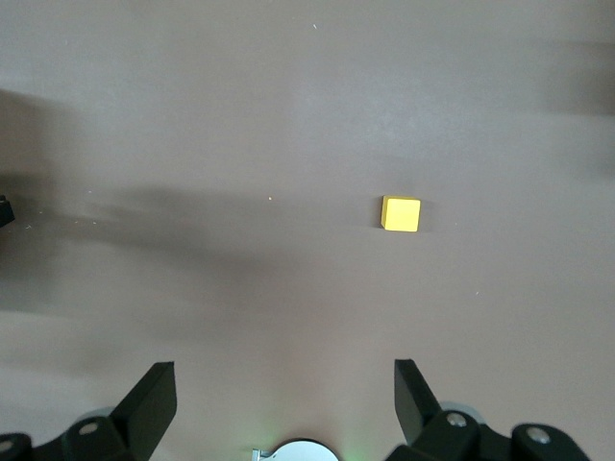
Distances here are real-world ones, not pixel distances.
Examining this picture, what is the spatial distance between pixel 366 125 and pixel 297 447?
60.4cm

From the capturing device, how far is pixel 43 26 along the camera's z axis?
1.918 ft

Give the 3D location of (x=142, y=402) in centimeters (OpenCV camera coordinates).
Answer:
(-5.4, 5.5, 11.9)

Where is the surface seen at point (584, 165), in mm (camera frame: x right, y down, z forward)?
(437, -106, 585)

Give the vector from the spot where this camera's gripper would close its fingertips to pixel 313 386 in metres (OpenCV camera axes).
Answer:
(0.018, 0.230, 0.531)

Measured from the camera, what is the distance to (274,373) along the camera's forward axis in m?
0.69

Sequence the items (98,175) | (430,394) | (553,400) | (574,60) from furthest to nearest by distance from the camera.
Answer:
(553,400)
(98,175)
(574,60)
(430,394)

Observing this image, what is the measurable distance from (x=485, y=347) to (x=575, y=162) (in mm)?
342

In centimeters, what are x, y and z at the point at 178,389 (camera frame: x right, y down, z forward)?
(-25.4, 30.4, 71.3)

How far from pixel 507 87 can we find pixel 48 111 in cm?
74.2

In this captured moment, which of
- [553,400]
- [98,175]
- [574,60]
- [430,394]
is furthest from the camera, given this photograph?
[553,400]

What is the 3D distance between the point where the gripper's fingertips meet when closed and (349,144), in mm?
485

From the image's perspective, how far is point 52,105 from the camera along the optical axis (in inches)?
24.04

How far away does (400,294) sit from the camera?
0.65 metres

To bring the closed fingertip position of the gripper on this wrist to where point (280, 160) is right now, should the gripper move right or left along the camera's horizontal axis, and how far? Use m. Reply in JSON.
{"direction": "left", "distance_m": 0.038}

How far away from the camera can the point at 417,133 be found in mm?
590

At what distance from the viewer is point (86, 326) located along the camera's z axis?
2.278 feet

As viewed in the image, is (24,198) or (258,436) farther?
(258,436)

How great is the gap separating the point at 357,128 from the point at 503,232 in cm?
29.7

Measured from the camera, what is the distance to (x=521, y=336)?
65.2 centimetres

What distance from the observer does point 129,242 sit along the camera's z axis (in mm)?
654

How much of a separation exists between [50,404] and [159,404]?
2.659ft

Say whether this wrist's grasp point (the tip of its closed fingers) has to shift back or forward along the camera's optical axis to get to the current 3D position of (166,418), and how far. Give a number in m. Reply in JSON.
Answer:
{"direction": "back", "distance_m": 0.023}

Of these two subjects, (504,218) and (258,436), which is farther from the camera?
(258,436)

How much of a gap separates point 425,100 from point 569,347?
501 mm

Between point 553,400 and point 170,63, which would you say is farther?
point 553,400

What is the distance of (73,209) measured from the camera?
2.121 feet
